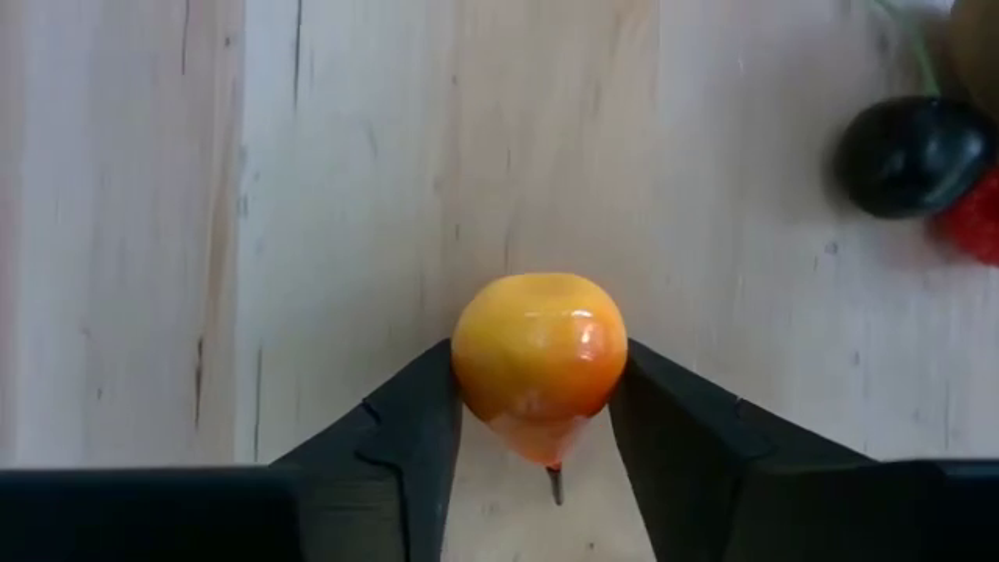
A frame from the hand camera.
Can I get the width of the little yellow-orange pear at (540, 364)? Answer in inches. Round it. About 1 in.
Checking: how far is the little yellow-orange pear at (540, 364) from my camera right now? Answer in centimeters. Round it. The depth is 8 cm.
